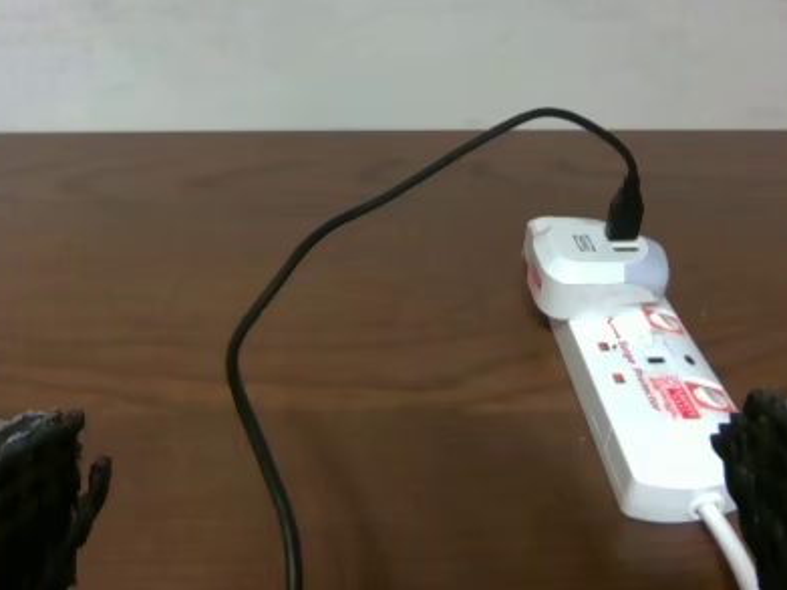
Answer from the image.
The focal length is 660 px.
Measure the straight-line distance from the white adapter located at (590, 258) to the socket located at (647, 393). Answer in mm. 73 millimetres
Check whether the width of the socket is under 48 millimetres. no
camera to the white adapter distance pls
Answer in mm. 338 millimetres
